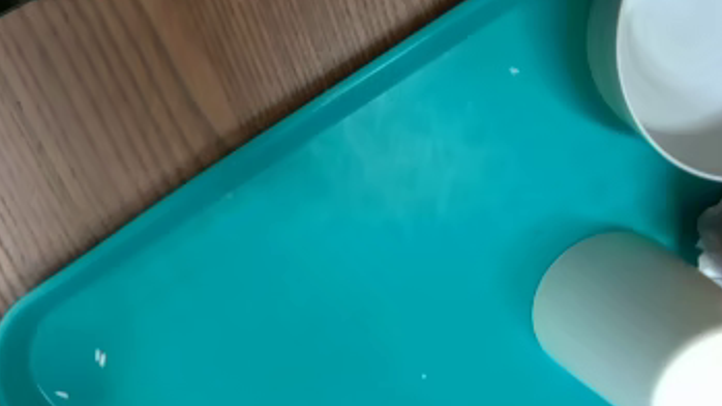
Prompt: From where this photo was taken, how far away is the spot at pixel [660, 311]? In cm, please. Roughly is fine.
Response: approx. 27 centimeters

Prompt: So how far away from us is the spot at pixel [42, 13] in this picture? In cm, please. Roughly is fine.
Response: approx. 26 centimeters

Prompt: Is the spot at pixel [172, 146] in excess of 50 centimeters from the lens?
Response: nope

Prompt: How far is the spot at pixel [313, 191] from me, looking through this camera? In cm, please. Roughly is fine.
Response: approx. 30 centimeters

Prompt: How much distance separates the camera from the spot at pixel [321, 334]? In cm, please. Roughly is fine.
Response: approx. 32 centimeters

